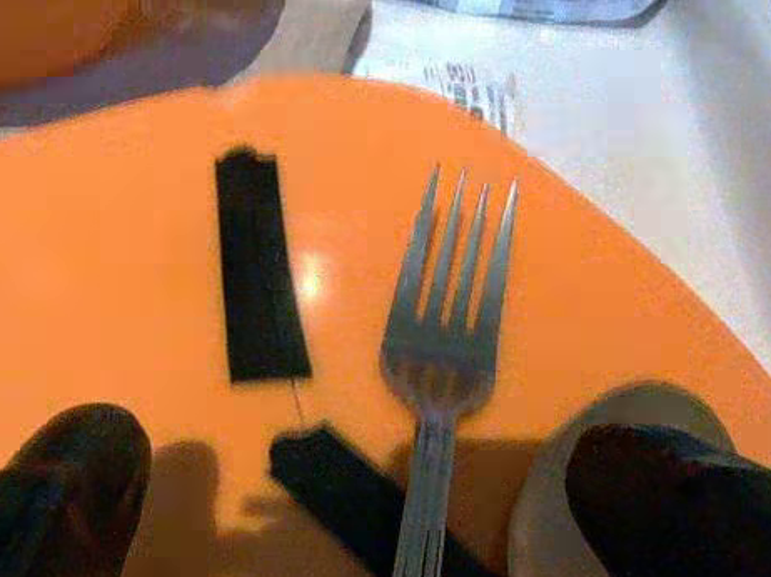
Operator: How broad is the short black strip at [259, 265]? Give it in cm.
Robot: about 1.5 cm
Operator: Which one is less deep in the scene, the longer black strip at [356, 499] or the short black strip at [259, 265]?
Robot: the longer black strip
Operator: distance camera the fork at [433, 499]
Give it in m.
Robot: about 0.113 m
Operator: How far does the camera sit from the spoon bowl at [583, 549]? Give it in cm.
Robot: about 10.2 cm
